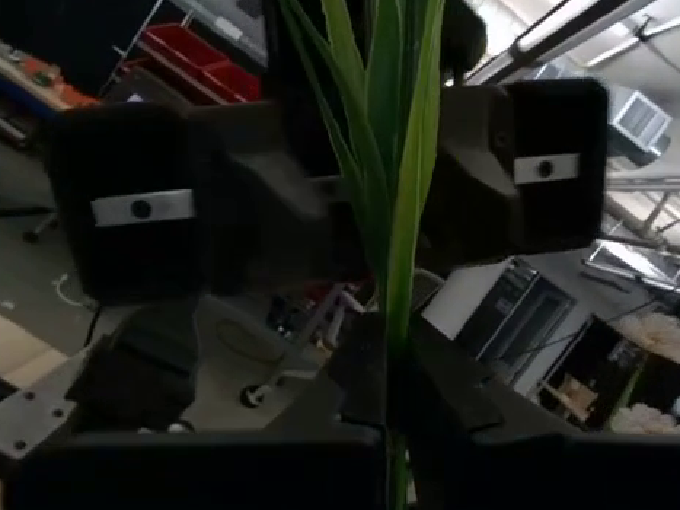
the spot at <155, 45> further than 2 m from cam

yes

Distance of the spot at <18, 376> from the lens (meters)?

0.47

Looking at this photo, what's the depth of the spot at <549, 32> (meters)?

2.16

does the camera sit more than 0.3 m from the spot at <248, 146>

no

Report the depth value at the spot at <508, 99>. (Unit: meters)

0.15

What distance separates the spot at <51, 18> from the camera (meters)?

3.17

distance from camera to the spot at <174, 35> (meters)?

3.03

